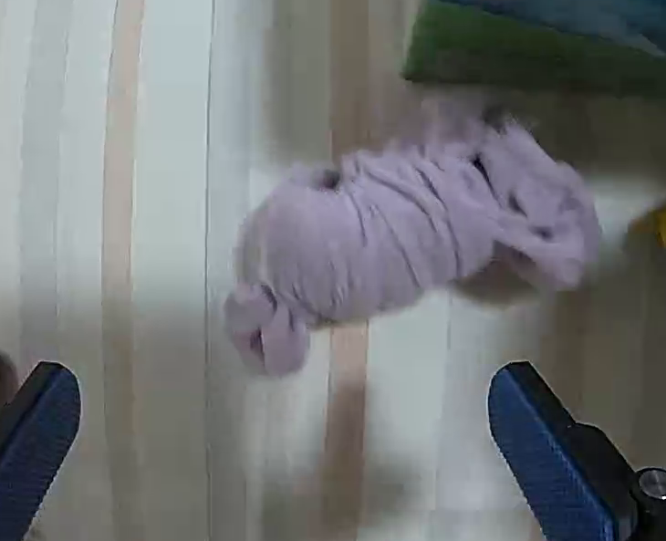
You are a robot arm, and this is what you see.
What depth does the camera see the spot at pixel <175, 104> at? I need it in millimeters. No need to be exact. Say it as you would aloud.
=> one hundred eighty-five millimetres
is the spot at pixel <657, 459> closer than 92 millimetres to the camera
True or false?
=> false
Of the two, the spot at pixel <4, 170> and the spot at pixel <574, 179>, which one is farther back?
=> the spot at pixel <4, 170>
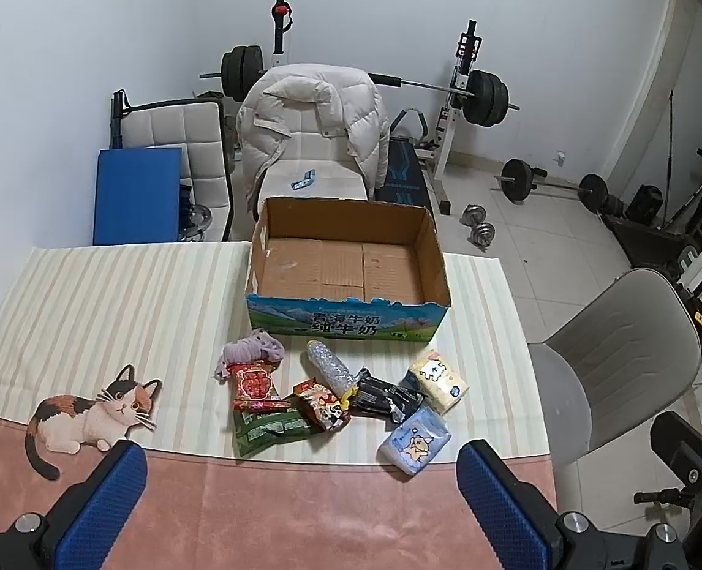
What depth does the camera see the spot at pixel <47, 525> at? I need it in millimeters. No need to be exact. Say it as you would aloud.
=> fifty-four millimetres
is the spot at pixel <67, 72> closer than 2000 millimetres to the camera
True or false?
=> true
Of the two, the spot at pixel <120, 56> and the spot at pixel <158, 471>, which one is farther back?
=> the spot at pixel <120, 56>
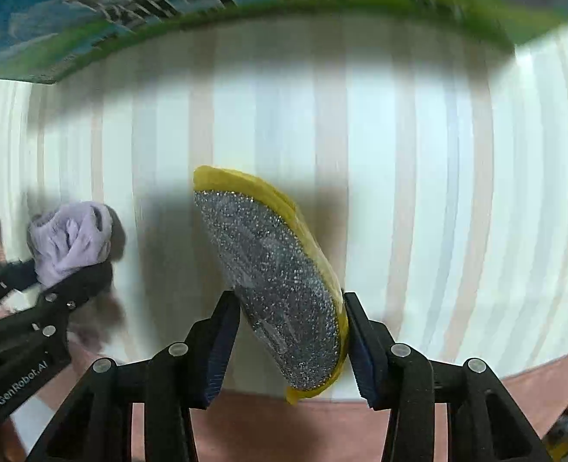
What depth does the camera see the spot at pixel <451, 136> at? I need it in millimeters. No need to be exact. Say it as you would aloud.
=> ninety-nine millimetres
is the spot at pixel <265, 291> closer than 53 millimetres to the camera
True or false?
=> false
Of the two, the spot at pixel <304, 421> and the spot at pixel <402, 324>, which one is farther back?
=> the spot at pixel <304, 421>
